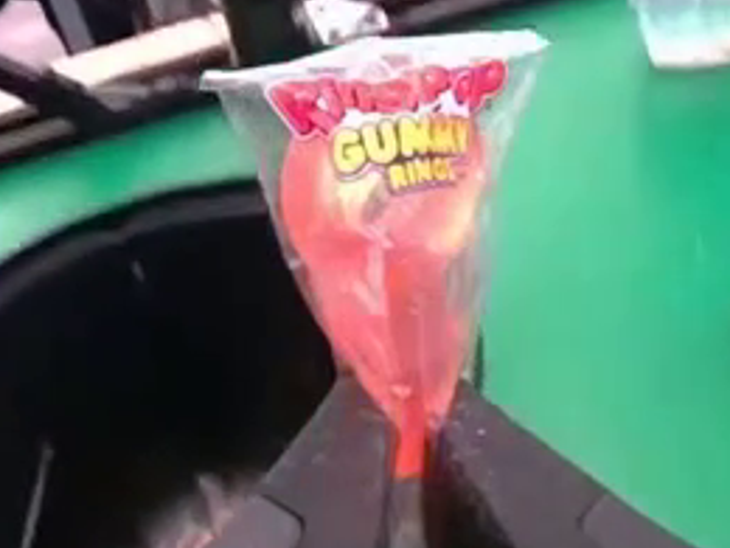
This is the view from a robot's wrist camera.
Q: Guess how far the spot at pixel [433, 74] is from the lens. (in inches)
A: 4.0 inches.
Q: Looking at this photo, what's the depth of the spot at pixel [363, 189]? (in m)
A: 0.099 metres.
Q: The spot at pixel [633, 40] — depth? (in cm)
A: 60.3 centimetres.
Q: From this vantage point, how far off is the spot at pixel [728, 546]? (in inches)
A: 12.3 inches.
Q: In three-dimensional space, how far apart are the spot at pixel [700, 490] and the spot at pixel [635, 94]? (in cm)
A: 28.8 centimetres.
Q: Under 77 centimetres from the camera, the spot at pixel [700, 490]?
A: Yes.
